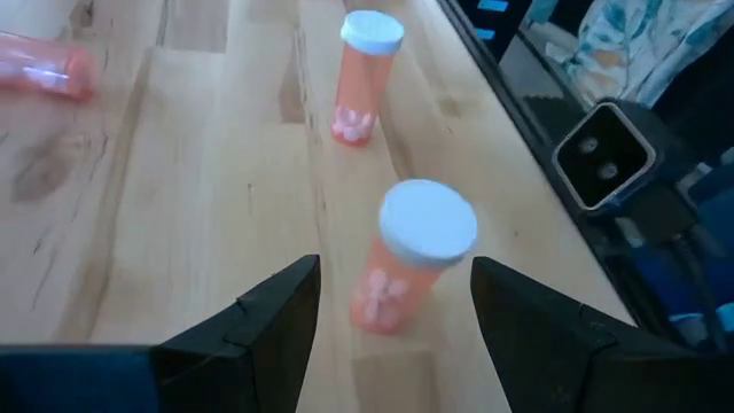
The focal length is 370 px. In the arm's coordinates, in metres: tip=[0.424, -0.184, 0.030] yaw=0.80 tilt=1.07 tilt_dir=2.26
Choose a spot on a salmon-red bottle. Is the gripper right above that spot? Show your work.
Salmon-red bottle: pixel (49, 67)
Spot straight below the gripper: (403, 274)
Error right in the image ≈ -0.162 m
Error up in the image ≈ 0.110 m
Image right, in the arm's axes = (cos(yaw), sin(yaw)) = (cos(0.80), sin(0.80)) = (0.697, 0.717)
Image up, in the arm's axes = (-sin(yaw), cos(yaw)) = (-0.717, 0.697)
Move = error right · image right + error up · image up = -0.162 · (0.697, 0.717) + 0.110 · (-0.717, 0.697) = (-0.192, -0.039) m
New position = tip + move = (0.424, -0.184) + (-0.192, -0.039) = (0.232, -0.223) m
Distance to move = √((-0.192)² + (-0.039)²) = 0.196 m
Lined up (within 0.02 m)? 0.196 ≥ 0.02, so no
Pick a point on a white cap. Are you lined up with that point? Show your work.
White cap: pixel (373, 32)
Spot straight below the gripper: (403, 274)
Error right in the image ≈ -0.013 m
Error up in the image ≈ 0.106 m
Image right, in the arm's axes = (cos(yaw), sin(yaw)) = (cos(0.80), sin(0.80)) = (0.697, 0.717)
Image up, in the arm's axes = (-sin(yaw), cos(yaw)) = (-0.717, 0.697)
Move = error right · image right + error up · image up = -0.013 · (0.697, 0.717) + 0.106 · (-0.717, 0.697) = (-0.085, 0.065) m
New position = tip + move = (0.424, -0.184) + (-0.085, 0.065) = (0.339, -0.119) m
Distance to move = √((-0.085)² + 0.065²) = 0.107 m
Lined up (within 0.02 m)? 0.107 ≥ 0.02, so no
